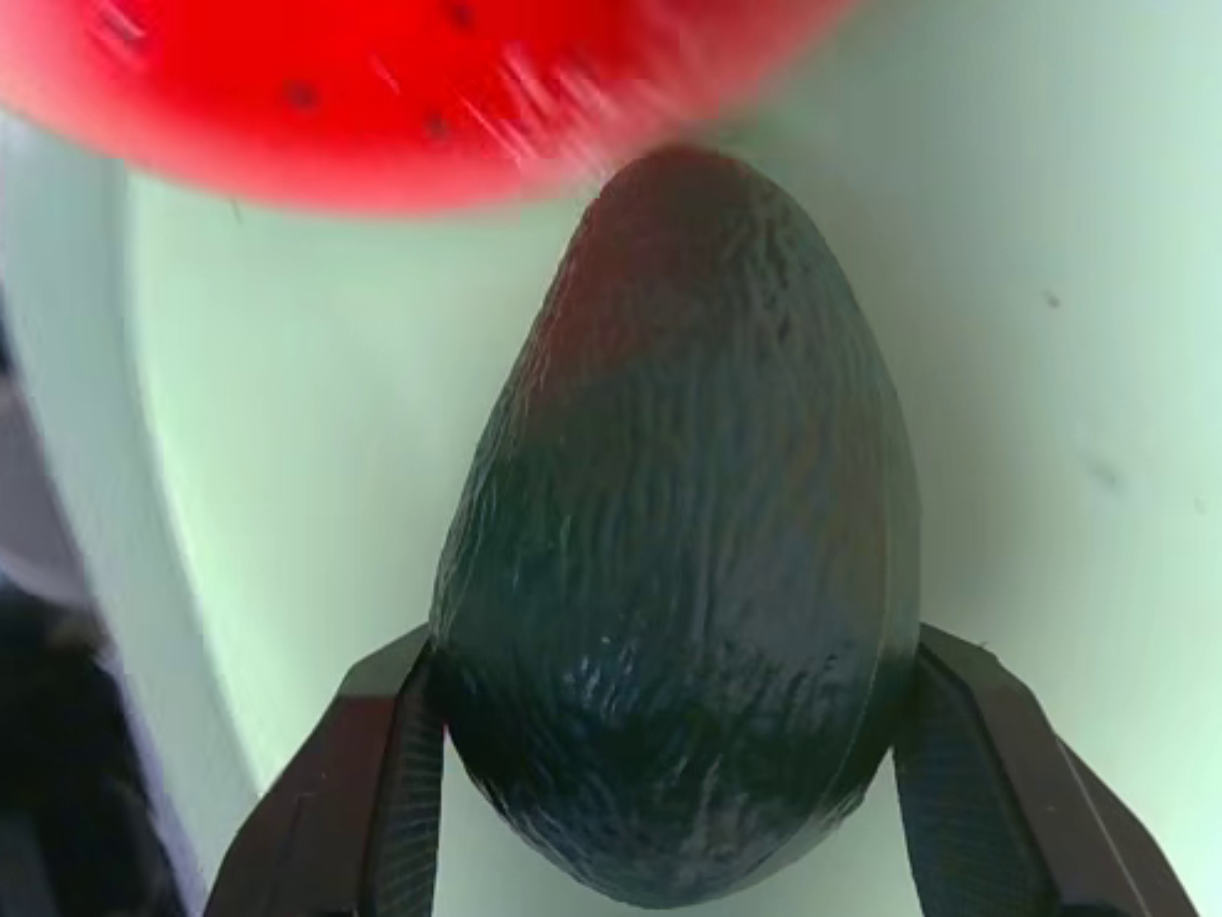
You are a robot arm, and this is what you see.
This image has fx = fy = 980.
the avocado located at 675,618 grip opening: 5.0 cm
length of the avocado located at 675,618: 7.9 cm
